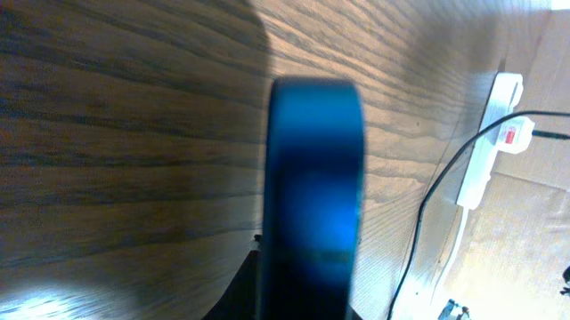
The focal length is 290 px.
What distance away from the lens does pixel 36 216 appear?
0.07 m

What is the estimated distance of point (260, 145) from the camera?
111 millimetres

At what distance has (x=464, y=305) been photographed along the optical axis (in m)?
0.84

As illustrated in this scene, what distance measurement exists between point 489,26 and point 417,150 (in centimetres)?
18.6

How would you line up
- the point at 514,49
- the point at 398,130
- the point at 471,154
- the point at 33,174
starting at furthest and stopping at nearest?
the point at 514,49, the point at 471,154, the point at 398,130, the point at 33,174

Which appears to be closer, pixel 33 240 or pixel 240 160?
pixel 33 240

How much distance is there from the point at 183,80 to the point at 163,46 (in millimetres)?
10

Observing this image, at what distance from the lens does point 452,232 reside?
0.49 m

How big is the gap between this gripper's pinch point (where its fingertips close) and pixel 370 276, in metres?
0.18

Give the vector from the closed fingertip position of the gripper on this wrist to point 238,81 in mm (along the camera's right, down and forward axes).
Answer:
(-15, -60, 0)

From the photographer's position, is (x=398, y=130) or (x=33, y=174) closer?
(x=33, y=174)

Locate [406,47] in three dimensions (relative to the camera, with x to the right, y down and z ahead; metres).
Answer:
(0.074, -0.070, 0.179)

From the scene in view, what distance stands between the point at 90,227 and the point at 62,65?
40mm

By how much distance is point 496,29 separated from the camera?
33.9cm

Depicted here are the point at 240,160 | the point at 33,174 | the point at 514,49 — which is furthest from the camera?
the point at 514,49

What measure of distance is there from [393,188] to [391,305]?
0.599 ft

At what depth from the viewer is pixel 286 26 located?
10.4cm

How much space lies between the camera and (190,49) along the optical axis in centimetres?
8.1

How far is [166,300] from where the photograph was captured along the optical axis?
9.8 cm

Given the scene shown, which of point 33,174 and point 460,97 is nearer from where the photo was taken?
point 33,174

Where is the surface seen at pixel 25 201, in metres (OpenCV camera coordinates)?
(-0.058, 0.009, 0.063)

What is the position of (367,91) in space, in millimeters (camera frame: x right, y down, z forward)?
(44, -38, 158)

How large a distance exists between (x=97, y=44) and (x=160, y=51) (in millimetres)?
14

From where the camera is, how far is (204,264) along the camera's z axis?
0.11 m

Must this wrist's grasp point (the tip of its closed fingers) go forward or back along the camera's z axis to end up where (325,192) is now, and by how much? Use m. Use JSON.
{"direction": "back", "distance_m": 0.049}

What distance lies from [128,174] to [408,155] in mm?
211

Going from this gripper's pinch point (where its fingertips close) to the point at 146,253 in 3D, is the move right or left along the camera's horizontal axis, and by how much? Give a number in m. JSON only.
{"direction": "left", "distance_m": 0.042}
